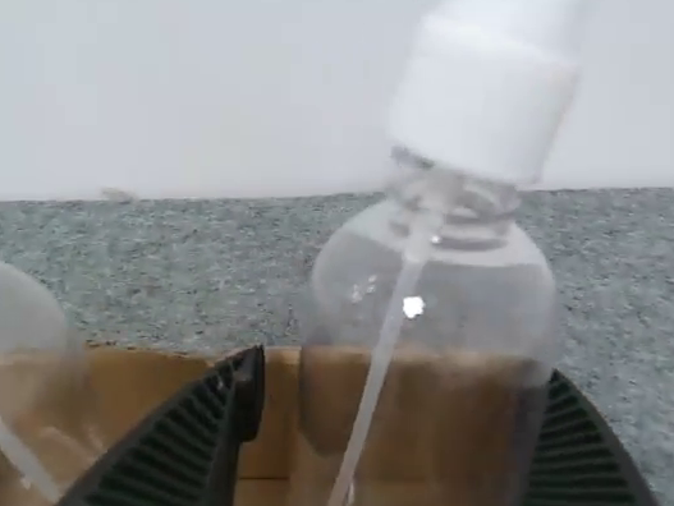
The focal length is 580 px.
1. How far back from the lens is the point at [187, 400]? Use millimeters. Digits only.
104
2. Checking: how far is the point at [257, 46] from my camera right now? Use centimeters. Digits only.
26.7
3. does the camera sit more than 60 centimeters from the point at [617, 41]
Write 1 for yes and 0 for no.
0
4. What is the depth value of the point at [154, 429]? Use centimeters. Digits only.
9.5
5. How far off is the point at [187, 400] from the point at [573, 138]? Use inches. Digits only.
10.3
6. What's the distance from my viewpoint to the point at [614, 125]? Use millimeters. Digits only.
295
